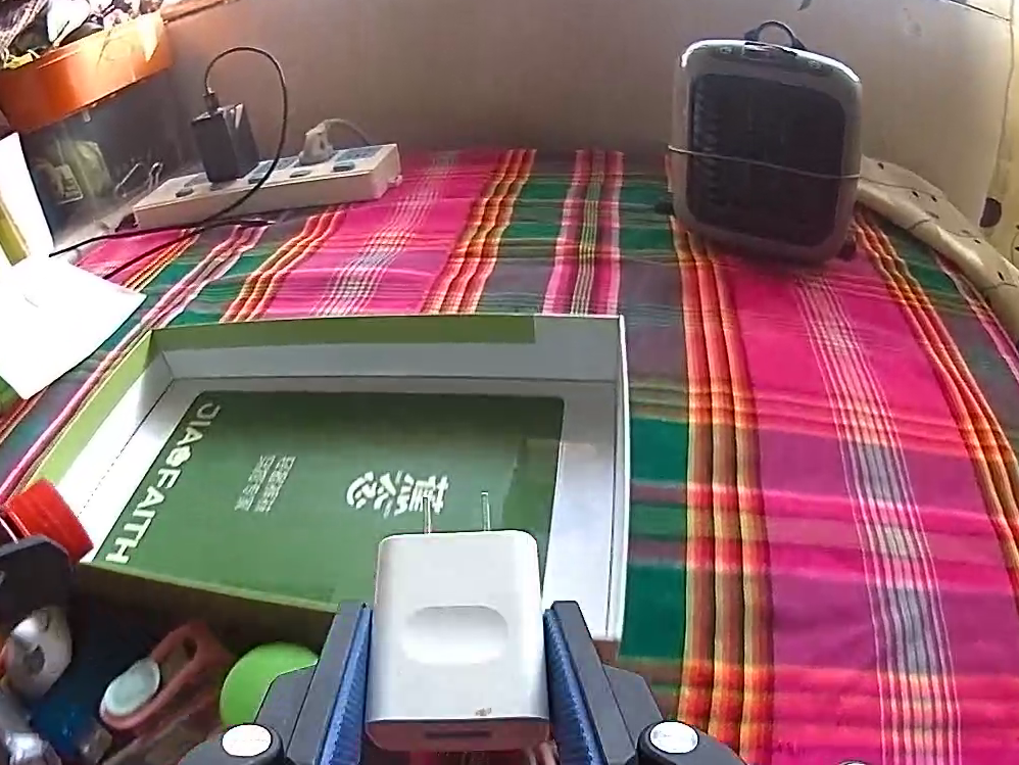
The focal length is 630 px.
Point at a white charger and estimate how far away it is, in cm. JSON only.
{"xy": [457, 640], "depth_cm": 11.0}
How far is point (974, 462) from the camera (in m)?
0.21
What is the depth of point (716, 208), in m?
0.34
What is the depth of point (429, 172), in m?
0.51
